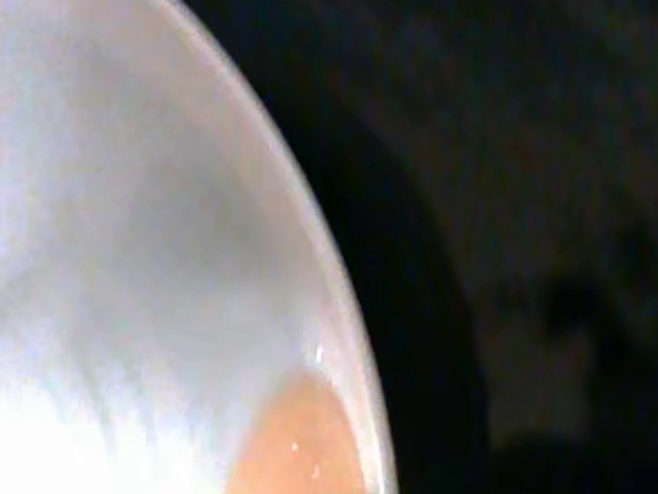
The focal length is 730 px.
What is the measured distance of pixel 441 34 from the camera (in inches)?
4.06

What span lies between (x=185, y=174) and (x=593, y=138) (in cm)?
6.4

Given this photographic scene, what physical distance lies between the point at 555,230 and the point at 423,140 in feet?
0.074

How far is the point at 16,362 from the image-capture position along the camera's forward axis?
12.9cm

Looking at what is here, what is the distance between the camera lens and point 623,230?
93 mm

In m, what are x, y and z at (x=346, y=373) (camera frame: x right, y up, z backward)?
(0.003, -0.019, -0.109)

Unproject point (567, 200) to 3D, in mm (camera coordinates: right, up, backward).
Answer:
(32, 6, -95)

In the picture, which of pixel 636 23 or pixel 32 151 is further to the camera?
pixel 32 151

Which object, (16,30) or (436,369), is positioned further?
(16,30)

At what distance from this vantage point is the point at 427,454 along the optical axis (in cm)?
10.3

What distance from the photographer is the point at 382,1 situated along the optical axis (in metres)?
0.107

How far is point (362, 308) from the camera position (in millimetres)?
110

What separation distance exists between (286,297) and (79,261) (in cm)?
3.8

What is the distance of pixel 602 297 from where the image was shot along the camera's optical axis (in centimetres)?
9.3

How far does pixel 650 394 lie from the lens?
90mm

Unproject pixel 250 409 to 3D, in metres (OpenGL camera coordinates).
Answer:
(-0.012, -0.026, -0.115)

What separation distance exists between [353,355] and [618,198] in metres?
0.044

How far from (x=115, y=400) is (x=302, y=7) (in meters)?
0.070

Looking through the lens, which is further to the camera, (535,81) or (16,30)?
(16,30)

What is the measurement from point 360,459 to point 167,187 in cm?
5.4

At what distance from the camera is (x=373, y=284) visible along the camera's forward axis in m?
0.109
